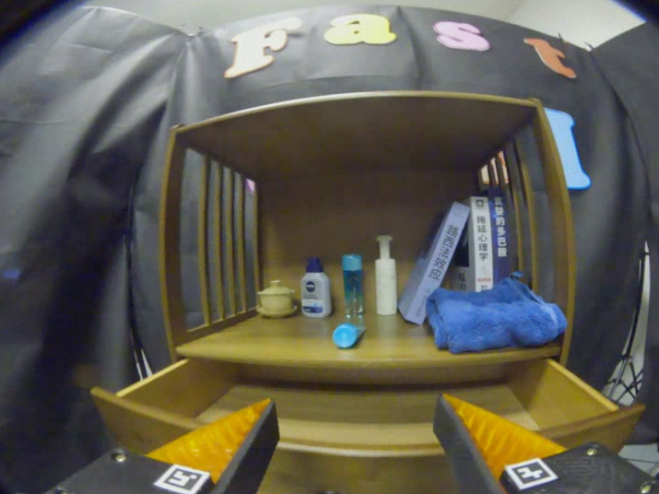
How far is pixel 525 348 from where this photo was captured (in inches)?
11.23

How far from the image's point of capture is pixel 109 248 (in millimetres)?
667

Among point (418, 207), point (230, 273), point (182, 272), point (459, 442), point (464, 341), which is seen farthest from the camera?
point (182, 272)

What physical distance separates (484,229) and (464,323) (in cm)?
24.5

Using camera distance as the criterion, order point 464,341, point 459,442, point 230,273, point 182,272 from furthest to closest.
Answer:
point 182,272
point 230,273
point 464,341
point 459,442

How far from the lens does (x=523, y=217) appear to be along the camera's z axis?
1.376 ft

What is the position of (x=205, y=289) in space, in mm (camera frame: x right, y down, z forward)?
(-216, 78, 486)

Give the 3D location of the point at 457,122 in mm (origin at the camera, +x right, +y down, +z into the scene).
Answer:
(194, -237, 414)

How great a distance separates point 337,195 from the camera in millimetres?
714

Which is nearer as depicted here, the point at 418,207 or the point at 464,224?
the point at 464,224

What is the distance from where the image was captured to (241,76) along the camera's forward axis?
82.4cm

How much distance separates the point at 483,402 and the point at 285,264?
21.45 inches

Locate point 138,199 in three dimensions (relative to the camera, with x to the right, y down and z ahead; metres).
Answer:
(-0.548, -0.177, 0.736)

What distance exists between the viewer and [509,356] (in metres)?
0.284

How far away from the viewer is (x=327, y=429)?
326 mm

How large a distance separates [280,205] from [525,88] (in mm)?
870

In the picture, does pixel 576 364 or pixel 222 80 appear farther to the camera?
pixel 222 80

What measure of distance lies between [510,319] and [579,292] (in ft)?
1.948

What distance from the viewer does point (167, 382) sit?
0.320m

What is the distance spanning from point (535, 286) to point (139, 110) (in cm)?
111.9

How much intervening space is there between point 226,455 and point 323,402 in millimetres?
381

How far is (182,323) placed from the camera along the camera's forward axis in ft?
1.342

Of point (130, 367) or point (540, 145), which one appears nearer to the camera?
point (540, 145)
